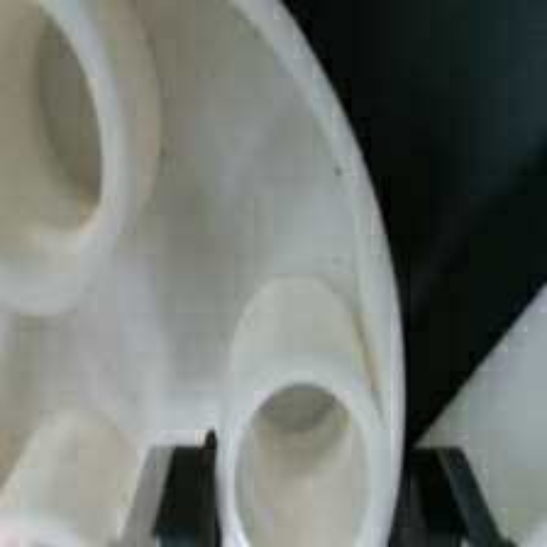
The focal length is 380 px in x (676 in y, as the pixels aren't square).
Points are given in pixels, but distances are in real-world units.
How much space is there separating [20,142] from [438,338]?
10.9 centimetres

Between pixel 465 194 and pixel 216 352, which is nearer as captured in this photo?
pixel 465 194

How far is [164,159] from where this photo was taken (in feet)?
0.333

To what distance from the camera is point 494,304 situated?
0.097m

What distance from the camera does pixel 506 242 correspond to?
9.3 centimetres

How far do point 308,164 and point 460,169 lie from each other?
0.036m

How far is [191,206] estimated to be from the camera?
0.342 feet

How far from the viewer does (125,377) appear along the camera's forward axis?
116 millimetres

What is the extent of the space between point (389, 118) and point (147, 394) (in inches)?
3.22

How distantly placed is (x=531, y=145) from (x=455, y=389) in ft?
0.125

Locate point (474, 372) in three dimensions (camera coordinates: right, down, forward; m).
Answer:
(0.051, 0.015, 0.101)

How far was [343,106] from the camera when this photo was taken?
90mm

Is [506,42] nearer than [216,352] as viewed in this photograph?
Yes

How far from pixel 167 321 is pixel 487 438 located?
86 millimetres

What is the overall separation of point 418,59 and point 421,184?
1.6 centimetres

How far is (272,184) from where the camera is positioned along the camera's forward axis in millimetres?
102

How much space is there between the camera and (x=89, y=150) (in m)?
0.102

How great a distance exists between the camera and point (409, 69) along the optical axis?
0.279 ft

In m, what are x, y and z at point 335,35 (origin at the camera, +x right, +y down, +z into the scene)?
(0.013, -0.029, 0.084)

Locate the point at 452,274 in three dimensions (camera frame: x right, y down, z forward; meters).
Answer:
(0.043, 0.001, 0.095)
